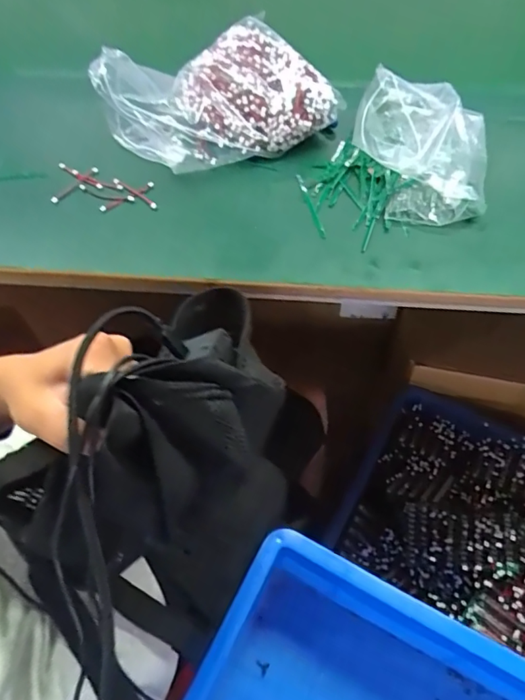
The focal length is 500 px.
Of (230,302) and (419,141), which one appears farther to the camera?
(419,141)

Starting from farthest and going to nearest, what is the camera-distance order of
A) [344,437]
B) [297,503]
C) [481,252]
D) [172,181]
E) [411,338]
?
[344,437], [411,338], [297,503], [172,181], [481,252]

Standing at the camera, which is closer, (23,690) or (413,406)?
(23,690)

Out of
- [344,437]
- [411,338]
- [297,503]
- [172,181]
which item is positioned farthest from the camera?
[344,437]

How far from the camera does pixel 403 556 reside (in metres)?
0.696

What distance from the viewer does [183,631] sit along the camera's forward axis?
1.446 feet

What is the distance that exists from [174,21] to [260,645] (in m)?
0.920

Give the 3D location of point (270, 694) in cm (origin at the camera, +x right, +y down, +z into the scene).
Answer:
(0.9, 39.6, 57.7)

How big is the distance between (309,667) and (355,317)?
56.1cm

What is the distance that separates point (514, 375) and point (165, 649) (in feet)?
1.983

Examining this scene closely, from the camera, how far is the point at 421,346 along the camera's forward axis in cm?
75.2

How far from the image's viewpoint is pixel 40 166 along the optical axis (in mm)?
515

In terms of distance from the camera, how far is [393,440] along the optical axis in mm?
810

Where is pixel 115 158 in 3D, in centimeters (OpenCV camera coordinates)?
(-15.2, -19.8, 51.8)

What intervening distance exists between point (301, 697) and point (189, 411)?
47.5 cm

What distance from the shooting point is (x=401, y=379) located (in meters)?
0.795

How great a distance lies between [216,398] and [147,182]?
0.970 ft

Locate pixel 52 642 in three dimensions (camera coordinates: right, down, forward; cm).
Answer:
(-16.2, 22.5, 38.8)

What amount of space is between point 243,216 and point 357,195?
4.49 inches

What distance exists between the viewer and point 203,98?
510mm

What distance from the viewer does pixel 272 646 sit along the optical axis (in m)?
0.604

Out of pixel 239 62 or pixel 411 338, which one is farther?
pixel 411 338

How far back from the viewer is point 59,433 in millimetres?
287
